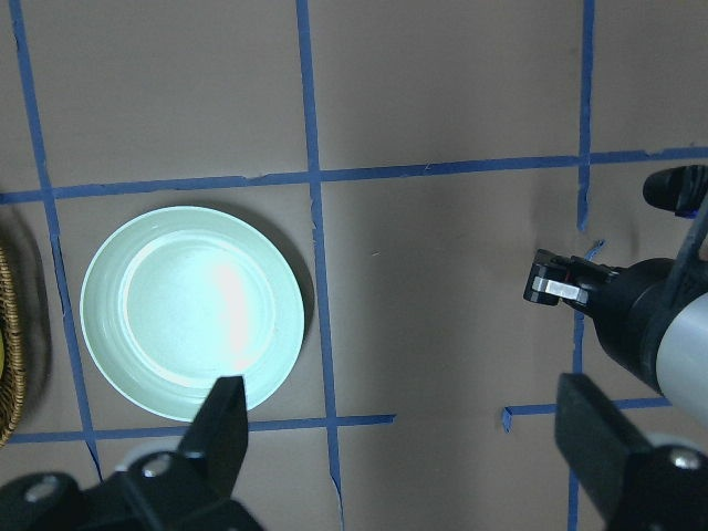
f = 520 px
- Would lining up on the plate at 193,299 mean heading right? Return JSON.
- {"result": false}
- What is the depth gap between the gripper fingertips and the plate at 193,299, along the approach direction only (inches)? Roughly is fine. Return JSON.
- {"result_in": 12}
